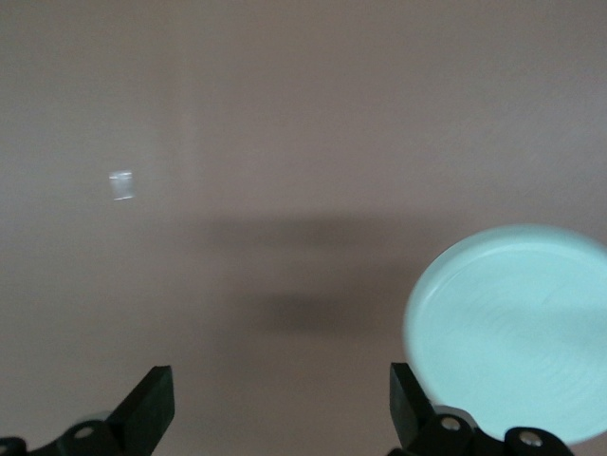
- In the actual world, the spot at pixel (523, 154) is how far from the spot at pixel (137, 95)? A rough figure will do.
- 361mm
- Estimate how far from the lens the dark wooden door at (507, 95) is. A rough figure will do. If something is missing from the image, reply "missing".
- missing
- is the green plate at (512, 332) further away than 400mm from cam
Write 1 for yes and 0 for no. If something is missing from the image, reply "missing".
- 0
